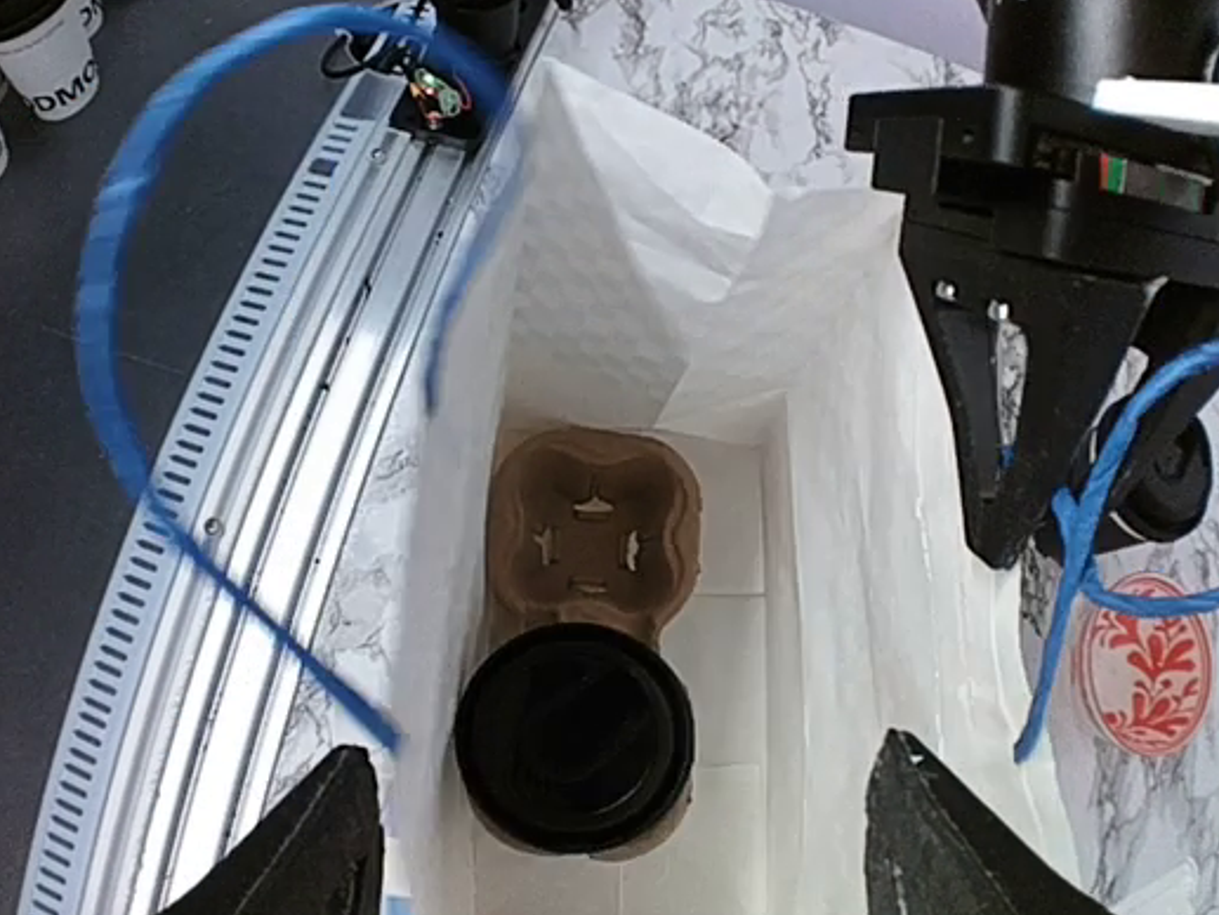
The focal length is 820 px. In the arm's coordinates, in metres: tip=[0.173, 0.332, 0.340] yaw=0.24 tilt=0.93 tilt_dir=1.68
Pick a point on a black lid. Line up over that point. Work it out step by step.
Black lid: pixel (576, 720)
Where the gripper would land: (531, 768)
Error right in the image ≈ 0.016 m
Error up in the image ≈ 0.019 m
Image right, in the arm's axes = (cos(yaw), sin(yaw)) = (cos(0.24), sin(0.24)) = (0.971, 0.238)
Image up, in the arm's axes = (-sin(yaw), cos(yaw)) = (-0.238, 0.971)
Move = error right * image right + error up * image up = 0.016 * (0.971, 0.238) + 0.019 * (-0.238, 0.971) = (0.011, 0.022) m
New position = tip + move = (0.173, 0.332) + (0.011, 0.022) = (0.184, 0.354) m
Distance to move = sqrt(0.011^2 + 0.022^2) = 0.025 m
Lined up before moving (within 0.02 m)? 0.025 >= 0.02, so no
